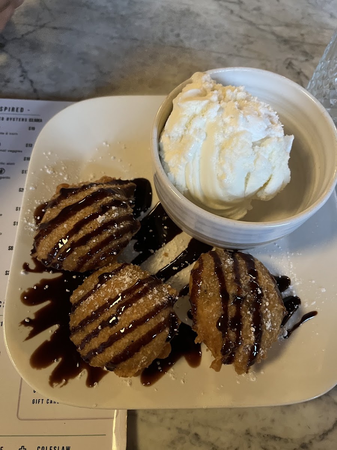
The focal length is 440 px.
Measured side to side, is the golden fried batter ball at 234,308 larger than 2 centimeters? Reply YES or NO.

YES

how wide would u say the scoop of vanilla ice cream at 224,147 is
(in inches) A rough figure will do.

3 inches

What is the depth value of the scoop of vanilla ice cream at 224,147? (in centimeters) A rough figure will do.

21 centimeters

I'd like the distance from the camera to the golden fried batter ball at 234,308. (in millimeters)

214 millimeters

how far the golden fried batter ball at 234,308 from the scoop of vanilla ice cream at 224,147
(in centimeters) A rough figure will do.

8 centimeters

